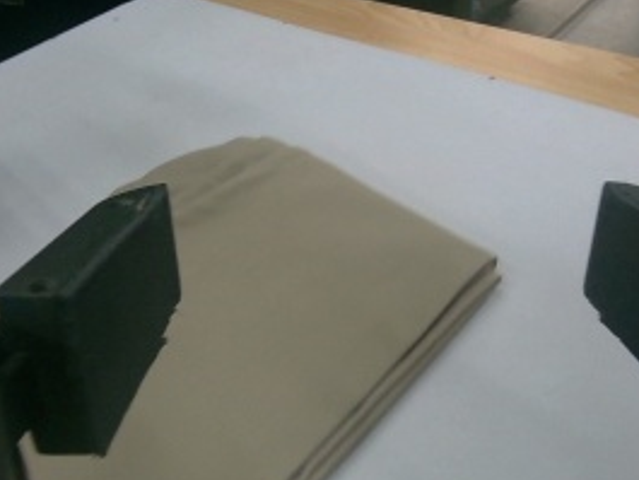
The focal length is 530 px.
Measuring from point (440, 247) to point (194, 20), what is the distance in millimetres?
364

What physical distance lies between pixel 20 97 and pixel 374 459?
1.336ft

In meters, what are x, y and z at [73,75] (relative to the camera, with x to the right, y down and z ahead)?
(-0.206, -0.138, 0.445)

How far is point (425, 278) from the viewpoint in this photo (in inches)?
9.16

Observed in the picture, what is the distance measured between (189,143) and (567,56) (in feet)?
0.928

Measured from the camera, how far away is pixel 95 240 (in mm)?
80

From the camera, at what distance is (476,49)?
1.341ft

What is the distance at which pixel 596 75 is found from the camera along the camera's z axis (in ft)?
1.165

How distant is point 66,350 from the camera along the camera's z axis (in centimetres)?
6.9

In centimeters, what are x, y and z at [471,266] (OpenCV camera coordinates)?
(6.8, 1.2, 23.2)

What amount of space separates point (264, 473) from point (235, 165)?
0.182 m

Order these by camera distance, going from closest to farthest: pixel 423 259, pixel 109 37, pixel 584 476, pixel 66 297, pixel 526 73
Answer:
1. pixel 66 297
2. pixel 584 476
3. pixel 423 259
4. pixel 526 73
5. pixel 109 37

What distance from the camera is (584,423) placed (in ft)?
0.587

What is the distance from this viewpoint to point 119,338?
0.079 meters

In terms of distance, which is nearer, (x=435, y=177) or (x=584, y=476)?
(x=584, y=476)

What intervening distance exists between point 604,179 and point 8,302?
267 millimetres

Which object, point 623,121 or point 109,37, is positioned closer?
point 623,121

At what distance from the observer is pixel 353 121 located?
12.97 inches

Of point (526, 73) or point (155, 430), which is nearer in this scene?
point (155, 430)

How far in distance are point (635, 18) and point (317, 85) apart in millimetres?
1772

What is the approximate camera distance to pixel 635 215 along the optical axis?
0.266 ft

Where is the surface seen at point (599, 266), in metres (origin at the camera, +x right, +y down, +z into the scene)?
(0.050, 0.005, 0.091)

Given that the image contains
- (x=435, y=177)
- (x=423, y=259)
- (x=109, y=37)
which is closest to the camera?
(x=423, y=259)
